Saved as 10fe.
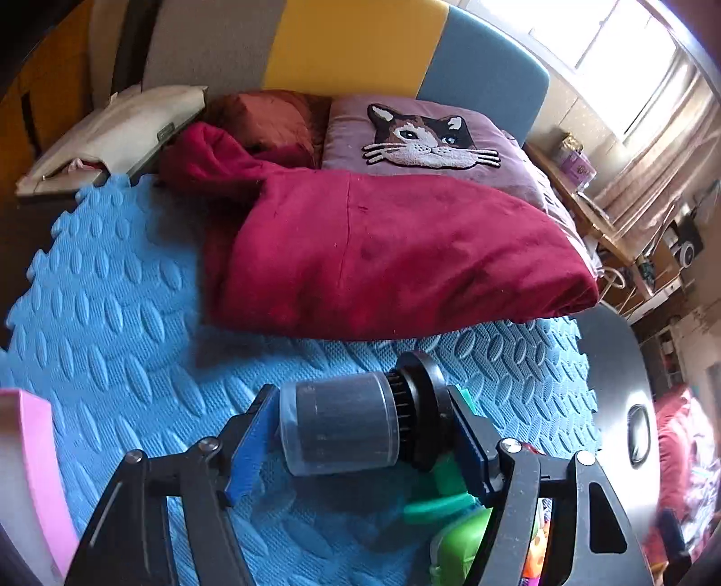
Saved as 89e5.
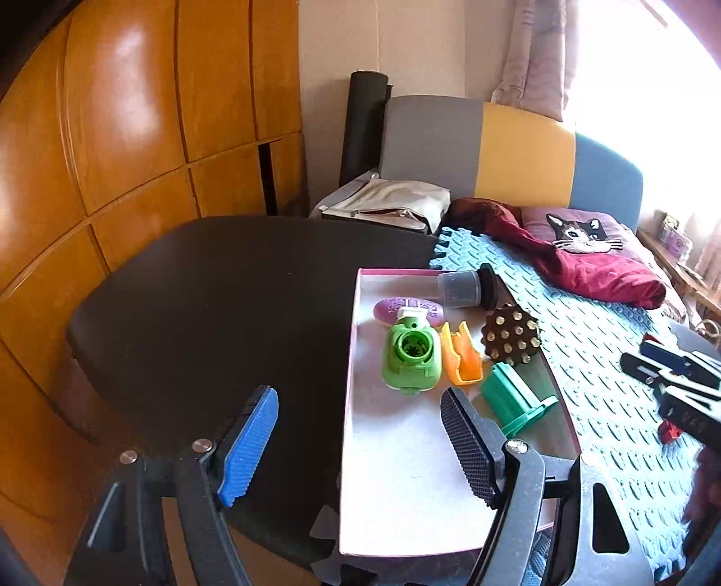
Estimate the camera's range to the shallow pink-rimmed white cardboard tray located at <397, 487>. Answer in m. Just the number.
0.174
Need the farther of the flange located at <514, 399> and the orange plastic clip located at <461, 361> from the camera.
orange plastic clip
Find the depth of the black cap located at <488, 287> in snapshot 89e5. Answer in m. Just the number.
0.286
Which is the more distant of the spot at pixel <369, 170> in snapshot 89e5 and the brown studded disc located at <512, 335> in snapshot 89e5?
spot at pixel <369, 170> in snapshot 89e5
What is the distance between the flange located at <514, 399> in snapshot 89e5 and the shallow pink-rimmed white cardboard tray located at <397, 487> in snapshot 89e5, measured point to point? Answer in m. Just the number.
0.113
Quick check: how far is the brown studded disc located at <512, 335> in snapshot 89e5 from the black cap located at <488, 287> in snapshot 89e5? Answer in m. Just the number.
0.071
